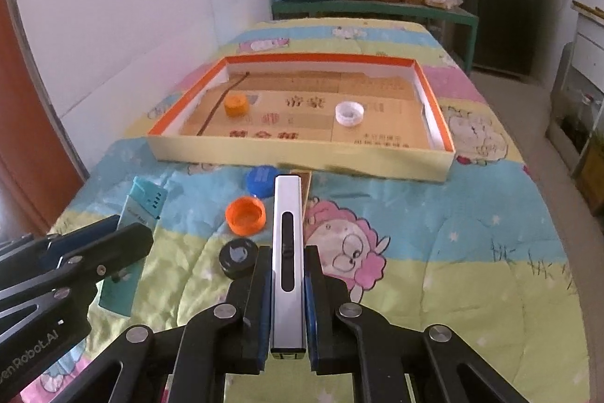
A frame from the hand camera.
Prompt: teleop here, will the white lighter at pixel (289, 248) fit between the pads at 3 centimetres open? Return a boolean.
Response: True

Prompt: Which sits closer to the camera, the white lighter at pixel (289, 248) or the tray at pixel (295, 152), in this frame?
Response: The white lighter.

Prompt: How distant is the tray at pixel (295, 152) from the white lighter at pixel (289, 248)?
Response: Around 0.146 metres.

